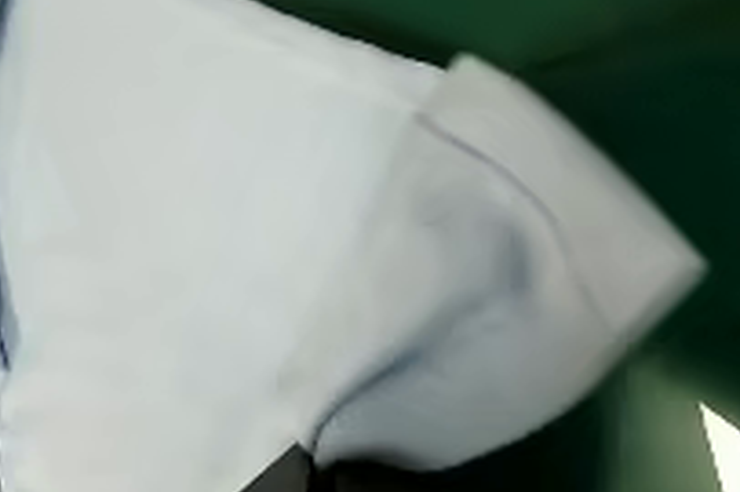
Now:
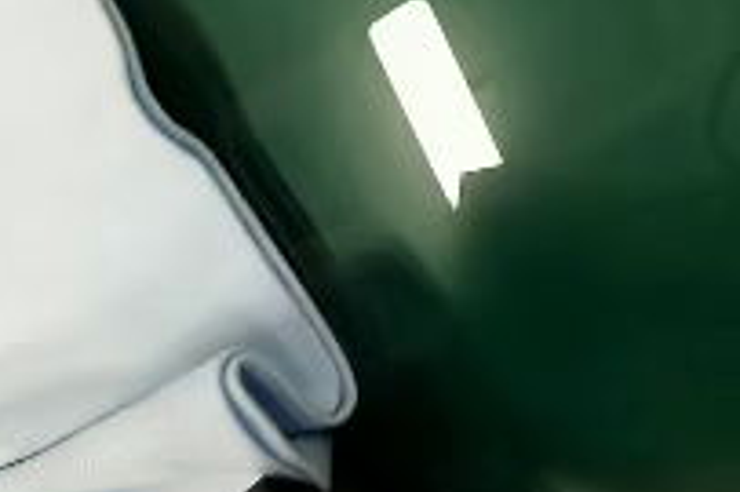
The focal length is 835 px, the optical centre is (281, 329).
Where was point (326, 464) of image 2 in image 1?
on the gripper
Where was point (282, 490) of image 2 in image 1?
on the gripper
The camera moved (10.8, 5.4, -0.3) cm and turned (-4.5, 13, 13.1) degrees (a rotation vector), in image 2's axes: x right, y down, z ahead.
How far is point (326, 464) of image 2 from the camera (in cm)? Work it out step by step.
Match in image 1: it moves with the camera, so can't triangulate
Estimated depth: about 14.9 cm
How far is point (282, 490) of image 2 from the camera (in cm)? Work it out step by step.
Match in image 1: it moves with the camera, so can't triangulate
Estimated depth: about 13.6 cm
